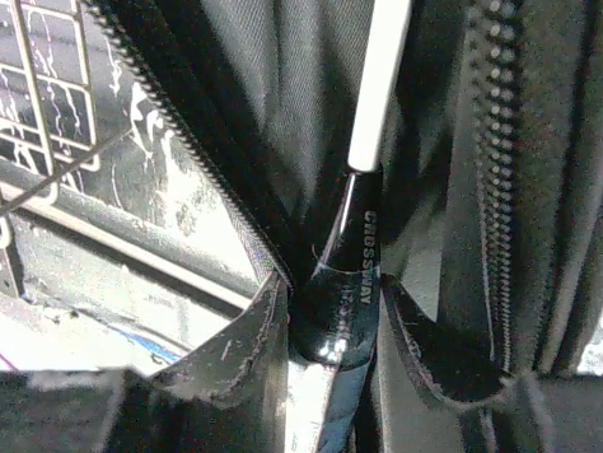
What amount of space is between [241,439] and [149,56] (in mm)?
64

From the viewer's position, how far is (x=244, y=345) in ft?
0.30

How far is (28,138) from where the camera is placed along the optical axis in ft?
1.02

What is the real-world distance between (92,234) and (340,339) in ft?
0.82

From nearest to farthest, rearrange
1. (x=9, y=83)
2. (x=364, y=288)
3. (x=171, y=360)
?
(x=364, y=288), (x=9, y=83), (x=171, y=360)

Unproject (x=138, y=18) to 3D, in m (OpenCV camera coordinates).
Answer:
(-0.027, -0.034, 0.085)

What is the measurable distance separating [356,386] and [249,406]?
7.3 cm

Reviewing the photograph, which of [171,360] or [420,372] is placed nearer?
[420,372]

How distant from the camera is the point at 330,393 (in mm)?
134

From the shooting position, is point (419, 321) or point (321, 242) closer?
point (419, 321)

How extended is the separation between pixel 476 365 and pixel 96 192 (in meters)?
0.28

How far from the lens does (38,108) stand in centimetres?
21.4

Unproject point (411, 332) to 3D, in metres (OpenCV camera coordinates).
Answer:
(0.022, 0.021, 0.097)

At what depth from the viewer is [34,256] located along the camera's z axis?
1.229 ft

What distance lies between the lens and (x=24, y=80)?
0.945 feet

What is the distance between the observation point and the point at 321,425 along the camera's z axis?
0.14 m

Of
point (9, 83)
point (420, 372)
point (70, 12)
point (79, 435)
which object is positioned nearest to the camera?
point (79, 435)

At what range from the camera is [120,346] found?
371mm

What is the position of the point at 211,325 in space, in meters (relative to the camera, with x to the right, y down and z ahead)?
(-0.054, 0.060, 0.310)

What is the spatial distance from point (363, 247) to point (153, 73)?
6.1 centimetres

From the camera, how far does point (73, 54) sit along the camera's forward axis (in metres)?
0.26

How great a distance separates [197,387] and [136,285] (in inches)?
10.79
